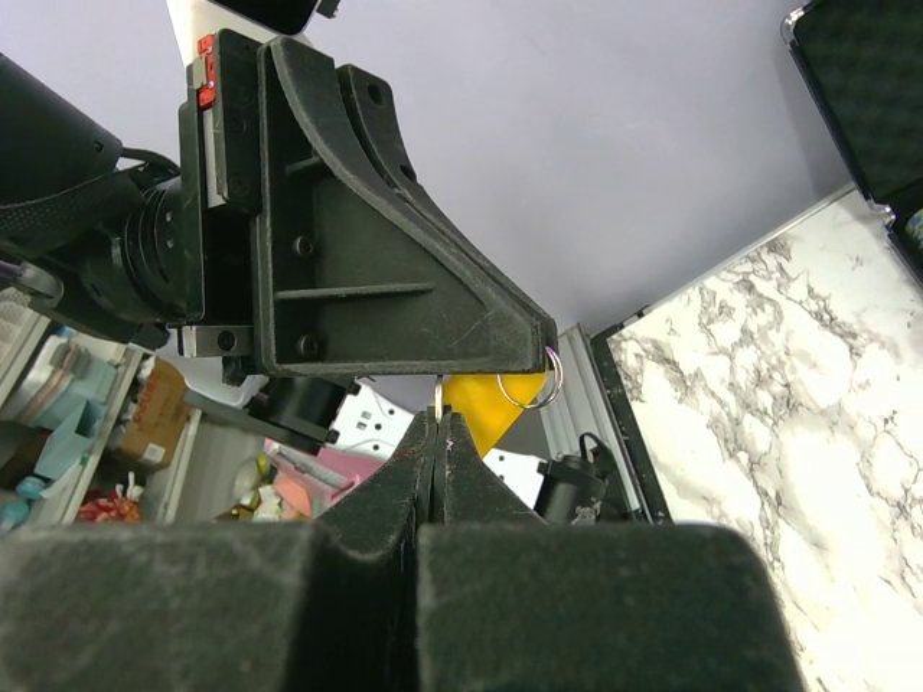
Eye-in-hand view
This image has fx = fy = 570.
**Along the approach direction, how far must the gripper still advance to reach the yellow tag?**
roughly 0.4in

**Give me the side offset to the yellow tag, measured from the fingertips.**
right: 0.3in

